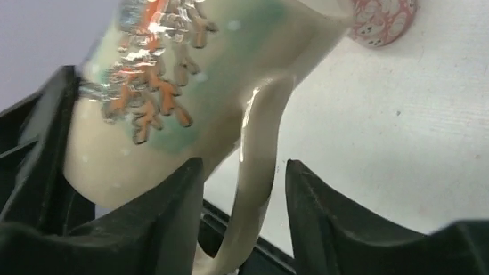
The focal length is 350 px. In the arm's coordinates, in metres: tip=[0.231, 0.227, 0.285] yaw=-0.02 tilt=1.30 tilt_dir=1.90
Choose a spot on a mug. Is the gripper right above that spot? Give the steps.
Mug: pixel (199, 60)
Going straight down, the gripper lands at: (482, 192)
Offset right in the picture ≈ 0.019 m (measured in the arm's xy plane; from this camera angle, the point appears left of the landing spot)
Offset up in the picture ≈ 0.031 m
Picture right, in the arm's axes = (cos(yaw), sin(yaw)) = (cos(-0.02), sin(-0.02)) = (1.000, -0.020)
Picture up, in the arm's axes = (-sin(yaw), cos(yaw)) = (0.020, 1.000)
Move = offset right · picture right + offset up · picture up = 0.019 · (1.000, -0.020) + 0.031 · (0.020, 1.000) = (0.020, 0.031) m
Goal = tip + move = (0.231, 0.227) + (0.020, 0.031) = (0.251, 0.258) m
Distance to move = √(0.020² + 0.031²) = 0.037 m
Lined up (within 0.02 m)? 0.037 ≥ 0.02, so no
